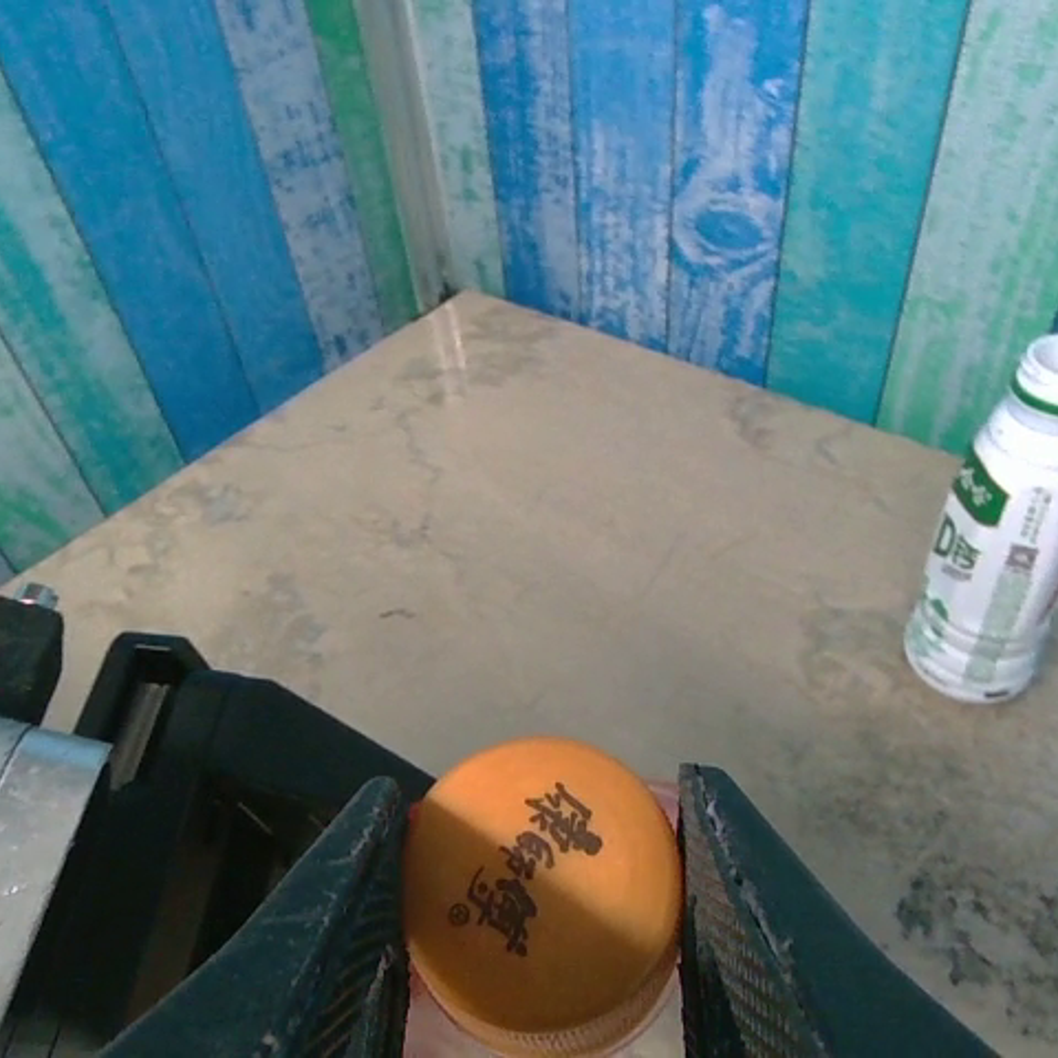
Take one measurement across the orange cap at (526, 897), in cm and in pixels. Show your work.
Actual span: about 2.7 cm
Endpoints: (404, 897), (679, 897)
Span in pixels = 679 - 404 = 275 px
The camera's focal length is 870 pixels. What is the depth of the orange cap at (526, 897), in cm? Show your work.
Depth = focal length * actual span / span in pixels = 870 * 2.7 / 275 = 8.5 cm
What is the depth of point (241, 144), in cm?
68.9
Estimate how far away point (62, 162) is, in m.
0.594
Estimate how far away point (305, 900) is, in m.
0.066
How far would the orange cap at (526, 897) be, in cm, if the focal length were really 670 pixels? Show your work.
Depth = focal length * actual span / span in pixels = 670 * 2.7 / 275 = 6.6 cm
